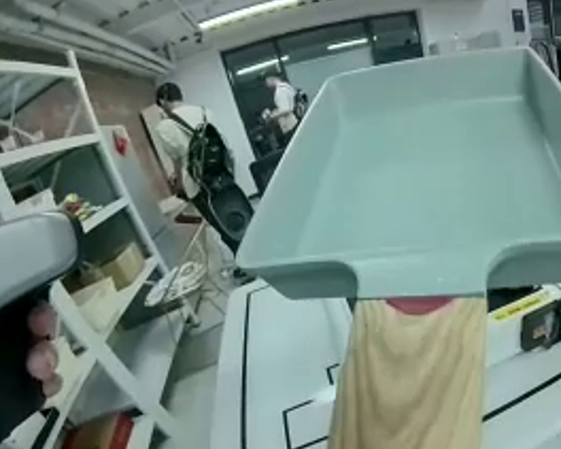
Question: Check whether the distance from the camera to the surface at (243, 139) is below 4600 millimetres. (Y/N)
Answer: N

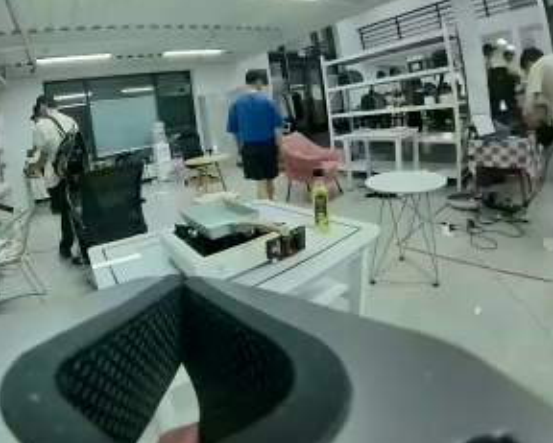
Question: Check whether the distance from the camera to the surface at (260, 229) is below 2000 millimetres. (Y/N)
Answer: Y

